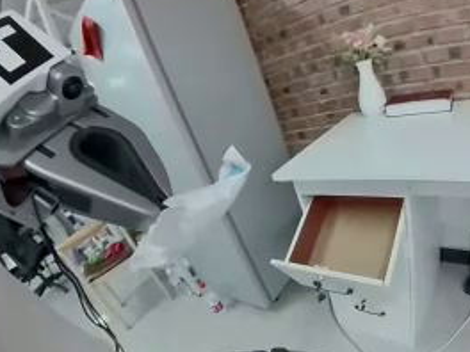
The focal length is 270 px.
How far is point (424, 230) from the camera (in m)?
0.87
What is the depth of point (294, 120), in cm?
152.2
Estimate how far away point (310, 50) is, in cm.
123.0
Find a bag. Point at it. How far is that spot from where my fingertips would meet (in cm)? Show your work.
Where the fingertips would meet: pixel (243, 339), depth ~ 10.7 cm
Bag: pixel (194, 214), depth ~ 19.0 cm
Ahead = object depth - fingertip depth = 19.0 - 10.7 = 8.3 cm
Right of the fingertips ~ -4.0 cm
Down from the fingertips ~ -5.2 cm
Distance = sqrt(ahead**2 + right**2 + down**2) = sqrt(8.3**2 + (-4.0)**2 + (-5.2)**2) = 10.6 cm
